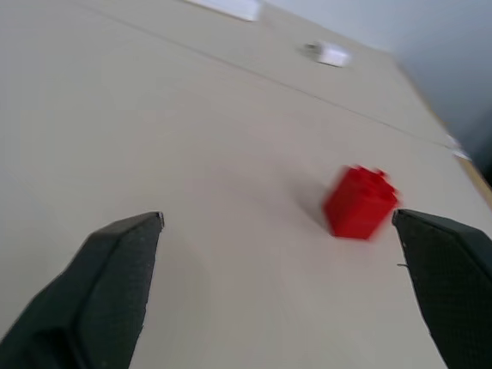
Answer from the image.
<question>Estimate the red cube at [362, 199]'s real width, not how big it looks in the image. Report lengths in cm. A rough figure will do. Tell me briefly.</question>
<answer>Measured across, the red cube at [362, 199] comes to 4 centimeters.</answer>
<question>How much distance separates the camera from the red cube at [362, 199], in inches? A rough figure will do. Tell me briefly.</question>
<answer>Seen from the camera, the red cube at [362, 199] lies at a depth of 8 inches.</answer>
